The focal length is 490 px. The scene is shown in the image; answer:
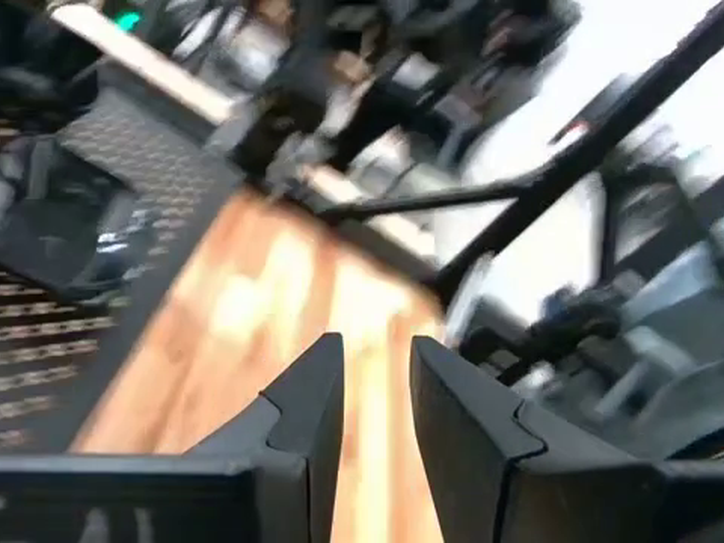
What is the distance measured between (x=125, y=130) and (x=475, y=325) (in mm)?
655

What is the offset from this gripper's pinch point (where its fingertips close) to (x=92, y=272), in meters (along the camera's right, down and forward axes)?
(-0.128, -0.020, 0.107)

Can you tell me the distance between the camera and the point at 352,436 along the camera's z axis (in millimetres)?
484

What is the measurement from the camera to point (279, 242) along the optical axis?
64.3 cm

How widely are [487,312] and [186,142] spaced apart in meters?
0.642

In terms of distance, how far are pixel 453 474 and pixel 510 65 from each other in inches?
16.03

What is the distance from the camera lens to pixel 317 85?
0.618m

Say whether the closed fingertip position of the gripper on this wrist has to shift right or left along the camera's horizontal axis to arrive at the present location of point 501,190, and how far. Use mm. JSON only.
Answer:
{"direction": "right", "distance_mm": 196}

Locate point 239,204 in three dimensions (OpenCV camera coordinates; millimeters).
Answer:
(-164, -89, 646)

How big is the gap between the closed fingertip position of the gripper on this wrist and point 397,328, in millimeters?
576

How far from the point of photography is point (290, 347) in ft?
1.696

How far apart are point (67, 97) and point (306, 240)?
0.420 m

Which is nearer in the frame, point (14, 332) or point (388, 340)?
point (14, 332)

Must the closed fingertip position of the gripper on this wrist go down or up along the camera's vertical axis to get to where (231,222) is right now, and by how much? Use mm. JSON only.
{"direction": "up", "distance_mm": 82}

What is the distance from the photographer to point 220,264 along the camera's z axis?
1.775 feet

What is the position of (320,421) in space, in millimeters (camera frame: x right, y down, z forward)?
(-6, 20, 66)

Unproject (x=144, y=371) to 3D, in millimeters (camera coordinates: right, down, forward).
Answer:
(-178, 82, 389)

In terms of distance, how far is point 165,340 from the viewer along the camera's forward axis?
1.394 feet

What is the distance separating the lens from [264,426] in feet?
0.209

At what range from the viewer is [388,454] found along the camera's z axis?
49.8cm

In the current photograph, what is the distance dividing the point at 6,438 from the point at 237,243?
1.417 ft

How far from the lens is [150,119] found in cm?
36.2

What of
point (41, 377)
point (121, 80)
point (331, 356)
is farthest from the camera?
point (121, 80)

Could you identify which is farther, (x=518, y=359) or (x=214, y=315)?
(x=518, y=359)

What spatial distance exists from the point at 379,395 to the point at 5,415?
0.423m

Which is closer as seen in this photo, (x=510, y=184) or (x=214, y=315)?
(x=214, y=315)

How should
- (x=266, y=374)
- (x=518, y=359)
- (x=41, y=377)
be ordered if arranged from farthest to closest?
(x=518, y=359) → (x=266, y=374) → (x=41, y=377)
